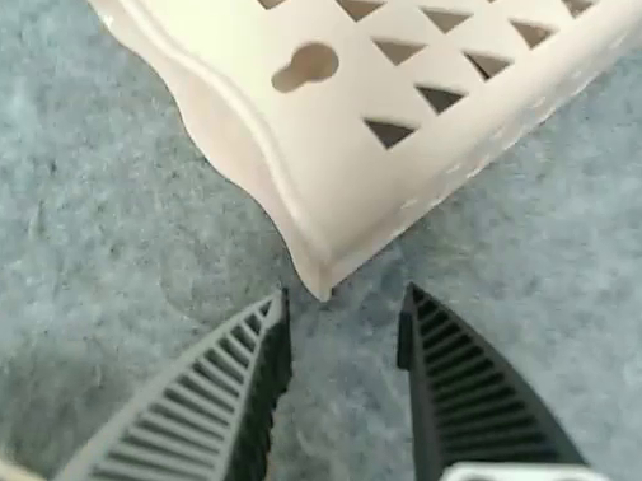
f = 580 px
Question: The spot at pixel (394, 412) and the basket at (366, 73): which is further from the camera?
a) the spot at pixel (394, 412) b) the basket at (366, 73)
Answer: a) the spot at pixel (394, 412)

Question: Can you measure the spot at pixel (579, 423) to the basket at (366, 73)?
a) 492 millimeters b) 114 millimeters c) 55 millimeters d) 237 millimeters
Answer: b) 114 millimeters

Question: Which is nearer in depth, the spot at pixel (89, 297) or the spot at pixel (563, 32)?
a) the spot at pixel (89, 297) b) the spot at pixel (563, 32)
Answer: b) the spot at pixel (563, 32)

